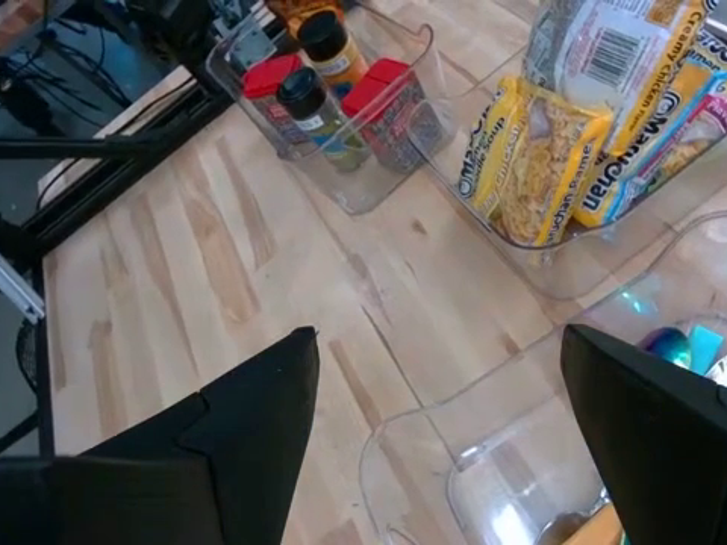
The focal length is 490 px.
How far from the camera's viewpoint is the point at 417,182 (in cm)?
47.9

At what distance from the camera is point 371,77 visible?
1.461 ft

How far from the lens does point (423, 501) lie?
0.347 meters

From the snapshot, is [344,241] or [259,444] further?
[344,241]

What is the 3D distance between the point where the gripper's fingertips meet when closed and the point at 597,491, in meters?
0.258

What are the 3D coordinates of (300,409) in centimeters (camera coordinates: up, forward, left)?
(-2.6, 9.5, 1.2)

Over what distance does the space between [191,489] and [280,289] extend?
0.444 metres

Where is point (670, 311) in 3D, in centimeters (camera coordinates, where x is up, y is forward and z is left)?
(-2.7, 32.3, -21.2)

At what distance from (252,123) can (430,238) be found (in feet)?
1.093

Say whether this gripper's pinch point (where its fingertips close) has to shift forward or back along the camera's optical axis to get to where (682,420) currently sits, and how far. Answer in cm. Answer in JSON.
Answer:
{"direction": "back", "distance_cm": 3.8}

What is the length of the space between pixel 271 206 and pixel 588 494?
0.414 meters

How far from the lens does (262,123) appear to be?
592mm

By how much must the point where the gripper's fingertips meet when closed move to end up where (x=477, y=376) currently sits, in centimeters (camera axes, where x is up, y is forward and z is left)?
(-6.0, 26.0, -6.7)

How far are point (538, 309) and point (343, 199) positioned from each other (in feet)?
0.689

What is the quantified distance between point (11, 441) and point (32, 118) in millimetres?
1173

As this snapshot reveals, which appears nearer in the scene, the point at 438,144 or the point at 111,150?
the point at 438,144

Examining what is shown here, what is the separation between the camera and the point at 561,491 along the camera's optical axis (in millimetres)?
308

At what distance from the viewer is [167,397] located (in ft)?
1.655

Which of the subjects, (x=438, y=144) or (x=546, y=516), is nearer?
(x=546, y=516)

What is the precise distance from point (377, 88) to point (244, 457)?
0.409 metres

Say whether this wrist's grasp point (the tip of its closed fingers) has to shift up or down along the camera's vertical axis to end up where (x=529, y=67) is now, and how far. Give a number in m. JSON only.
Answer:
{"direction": "up", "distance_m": 0.164}

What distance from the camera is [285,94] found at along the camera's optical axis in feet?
1.493

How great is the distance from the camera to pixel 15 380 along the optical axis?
208.5 cm

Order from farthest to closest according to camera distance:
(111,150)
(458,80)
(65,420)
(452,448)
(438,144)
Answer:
(111,150) > (65,420) > (458,80) > (438,144) > (452,448)

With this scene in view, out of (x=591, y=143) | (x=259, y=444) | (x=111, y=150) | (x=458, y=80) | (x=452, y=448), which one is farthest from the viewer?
(x=111, y=150)

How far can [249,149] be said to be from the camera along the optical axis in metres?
0.627

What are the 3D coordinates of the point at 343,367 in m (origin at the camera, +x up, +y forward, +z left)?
(-0.081, 0.427, 0.016)
